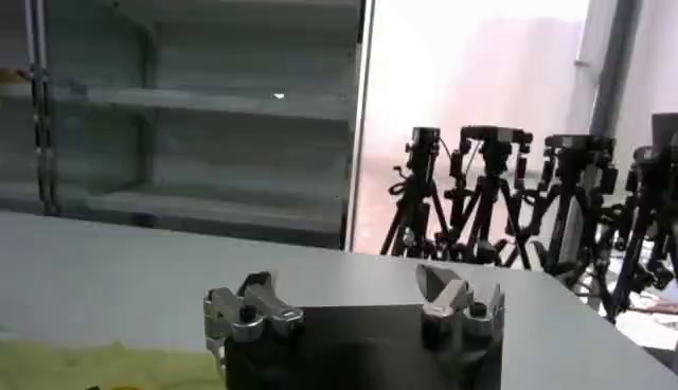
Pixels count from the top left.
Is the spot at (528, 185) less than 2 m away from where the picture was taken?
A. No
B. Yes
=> B
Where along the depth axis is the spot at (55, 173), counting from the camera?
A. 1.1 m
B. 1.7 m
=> A
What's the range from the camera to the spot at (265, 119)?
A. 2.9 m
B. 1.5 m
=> B
